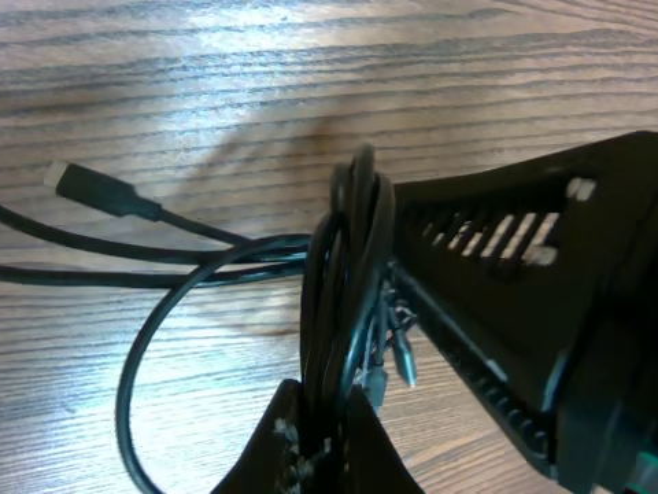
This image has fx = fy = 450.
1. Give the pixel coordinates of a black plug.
96,188
